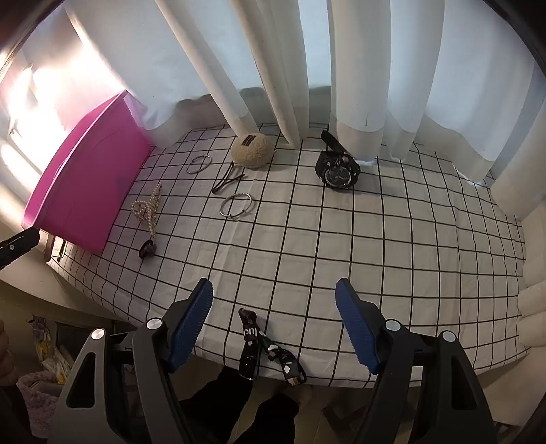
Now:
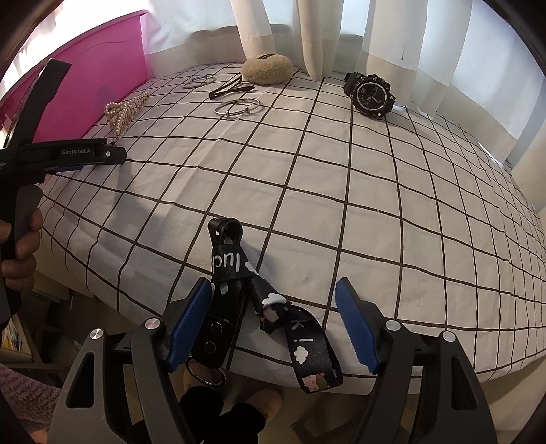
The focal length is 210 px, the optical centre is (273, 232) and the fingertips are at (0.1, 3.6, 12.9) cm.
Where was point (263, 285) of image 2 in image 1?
[268, 340]
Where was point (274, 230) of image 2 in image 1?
[271, 309]
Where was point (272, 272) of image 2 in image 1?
[272, 330]
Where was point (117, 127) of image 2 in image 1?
[149, 223]
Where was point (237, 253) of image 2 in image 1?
[255, 327]
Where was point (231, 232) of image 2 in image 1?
[251, 317]
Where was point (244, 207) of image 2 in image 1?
[254, 297]
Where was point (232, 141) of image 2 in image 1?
[239, 245]
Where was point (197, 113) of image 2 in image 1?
[207, 213]
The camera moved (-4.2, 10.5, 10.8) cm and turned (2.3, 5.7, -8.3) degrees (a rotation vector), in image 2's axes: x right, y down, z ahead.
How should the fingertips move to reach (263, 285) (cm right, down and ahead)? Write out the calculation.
In image 1: (268, 340)
Lens distortion: too large to triangulate
Estimated depth ≈ 10.6 cm
Right of the camera = (x - centre x) · depth / focal length = (263 - 273) · 10.6 / 210 = -0.5 cm
Down from the camera = (y - centre y) · depth / focal length = (285 - 232) · 10.6 / 210 = 2.7 cm
From the fingertips = (right, down, depth) - fingertips = (-0.5, 2.7, 10.6) - (0.1, 3.6, 12.9) = (-0.6, -0.9, -2.3) cm
Between the fingers? maybe
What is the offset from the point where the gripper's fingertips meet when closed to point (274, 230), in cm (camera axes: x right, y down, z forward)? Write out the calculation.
In image 1: (271, 309)
Lens distortion: small
Corrected for the turn = (271, 309) rotated by (-2.3, -5.7, 8.3) degrees = (238, 317)
Disparity in y = 317 - 230 = 87 px
Pixels from centre = 317 - 232 = 85 px
Depth = (focal length · move down - pixels from centre · move ahead) / disparity = (210 · 10.5 - 85 · 10.8) / 87 = (2205 - 918) / 87 = 1287 / 87 = 14.8 cm
Right of the camera = (x - centre x) · depth / focal length = (274 - 273) · 14.8 / 210 = 0.1 cm
Down from the camera = (y - centre y) · depth / focal length = (230 - 232) · 14.8 / 210 = -0.1 cm
From the fingertips = (right, down, depth) - fingertips = (0.1, -0.1, 14.8) - (0.1, 3.6, 12.9) = (0.0, -3.7, 1.9) cm
Between the fingers? no
